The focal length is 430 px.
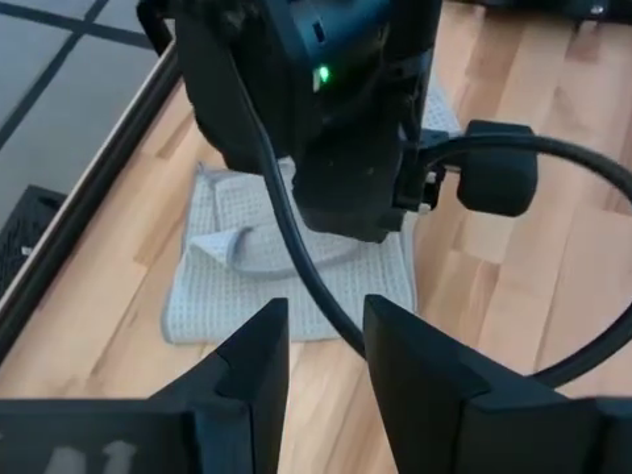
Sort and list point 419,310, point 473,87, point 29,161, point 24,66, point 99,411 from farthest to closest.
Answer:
point 24,66 → point 29,161 → point 473,87 → point 419,310 → point 99,411

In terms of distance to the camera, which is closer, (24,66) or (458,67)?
(458,67)

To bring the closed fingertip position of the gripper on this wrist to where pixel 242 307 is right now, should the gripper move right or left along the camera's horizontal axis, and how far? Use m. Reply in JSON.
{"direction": "left", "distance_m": 0.070}

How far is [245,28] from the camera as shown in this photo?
0.470 feet

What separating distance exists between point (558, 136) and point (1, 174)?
1917 mm

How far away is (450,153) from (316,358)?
209 millimetres

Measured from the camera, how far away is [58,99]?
1732mm

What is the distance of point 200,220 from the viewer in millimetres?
432

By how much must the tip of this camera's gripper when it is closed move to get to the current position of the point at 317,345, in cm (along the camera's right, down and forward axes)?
(-0.1, 7.4, 26.1)

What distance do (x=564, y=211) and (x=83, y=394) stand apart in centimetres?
46.6

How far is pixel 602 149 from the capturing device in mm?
411

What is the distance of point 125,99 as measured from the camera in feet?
5.500

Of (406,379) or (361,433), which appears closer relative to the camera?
(406,379)

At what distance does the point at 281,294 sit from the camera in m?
0.392

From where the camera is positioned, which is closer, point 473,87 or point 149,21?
point 473,87

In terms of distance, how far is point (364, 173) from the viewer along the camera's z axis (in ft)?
0.691

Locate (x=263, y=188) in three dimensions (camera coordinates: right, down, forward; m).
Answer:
(-0.054, -0.049, 0.436)

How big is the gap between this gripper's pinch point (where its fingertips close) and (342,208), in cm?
11.1

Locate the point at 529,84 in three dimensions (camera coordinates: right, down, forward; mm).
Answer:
(216, -155, 449)

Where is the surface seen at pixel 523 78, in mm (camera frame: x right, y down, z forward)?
(212, -163, 453)

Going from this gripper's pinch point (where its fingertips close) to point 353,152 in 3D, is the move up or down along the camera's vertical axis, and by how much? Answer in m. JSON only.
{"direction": "up", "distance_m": 0.062}

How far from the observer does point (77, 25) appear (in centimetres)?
190.6

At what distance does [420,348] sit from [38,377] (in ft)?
1.434

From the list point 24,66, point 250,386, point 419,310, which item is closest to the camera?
point 250,386

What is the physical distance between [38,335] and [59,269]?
0.228 ft

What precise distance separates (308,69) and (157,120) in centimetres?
40.1

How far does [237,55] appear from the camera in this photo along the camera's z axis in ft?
0.500
